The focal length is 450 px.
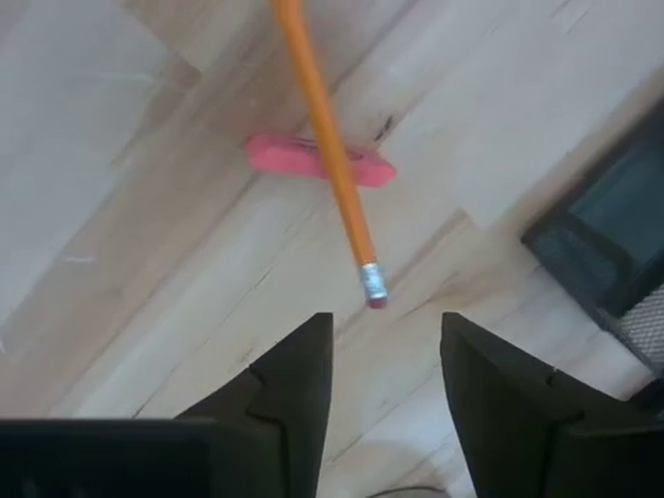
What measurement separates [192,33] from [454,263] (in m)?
0.14

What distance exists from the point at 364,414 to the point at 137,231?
158mm

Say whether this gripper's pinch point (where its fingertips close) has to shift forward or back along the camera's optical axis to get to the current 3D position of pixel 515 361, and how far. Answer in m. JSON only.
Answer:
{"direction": "back", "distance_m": 0.031}

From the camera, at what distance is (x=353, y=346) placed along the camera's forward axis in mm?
218

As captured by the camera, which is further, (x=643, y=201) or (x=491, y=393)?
(x=643, y=201)

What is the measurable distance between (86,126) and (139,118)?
0.051 ft

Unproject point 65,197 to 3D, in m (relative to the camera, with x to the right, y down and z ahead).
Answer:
(-0.087, -0.017, 0.148)

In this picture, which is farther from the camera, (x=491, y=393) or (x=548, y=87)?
(x=548, y=87)

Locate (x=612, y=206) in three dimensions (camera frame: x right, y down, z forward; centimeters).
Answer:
(13.6, -2.0, 21.2)

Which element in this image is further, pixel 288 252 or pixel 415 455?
pixel 415 455

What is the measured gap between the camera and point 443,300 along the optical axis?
0.22 m

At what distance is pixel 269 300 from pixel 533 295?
0.14m

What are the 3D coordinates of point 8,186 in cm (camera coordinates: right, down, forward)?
(-10.1, -2.0, 14.1)

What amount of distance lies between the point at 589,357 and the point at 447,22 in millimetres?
233

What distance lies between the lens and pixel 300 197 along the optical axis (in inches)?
6.70

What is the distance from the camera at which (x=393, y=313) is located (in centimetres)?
21.4

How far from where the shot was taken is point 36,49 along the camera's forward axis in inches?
4.94

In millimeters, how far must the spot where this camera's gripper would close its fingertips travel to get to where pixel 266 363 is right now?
41

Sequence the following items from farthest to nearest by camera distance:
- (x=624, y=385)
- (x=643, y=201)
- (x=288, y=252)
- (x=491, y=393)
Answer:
(x=624, y=385) → (x=643, y=201) → (x=288, y=252) → (x=491, y=393)

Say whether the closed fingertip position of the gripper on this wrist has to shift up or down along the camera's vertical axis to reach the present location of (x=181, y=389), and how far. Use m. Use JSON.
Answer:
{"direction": "down", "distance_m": 0.044}

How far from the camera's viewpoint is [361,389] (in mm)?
237

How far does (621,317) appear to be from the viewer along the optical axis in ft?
0.84

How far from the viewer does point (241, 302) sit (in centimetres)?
18.8

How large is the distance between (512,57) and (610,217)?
0.347ft

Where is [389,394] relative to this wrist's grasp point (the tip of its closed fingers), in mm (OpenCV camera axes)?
(18, 61, 137)

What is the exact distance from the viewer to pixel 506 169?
0.618 feet

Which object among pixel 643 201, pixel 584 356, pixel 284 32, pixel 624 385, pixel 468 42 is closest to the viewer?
pixel 284 32
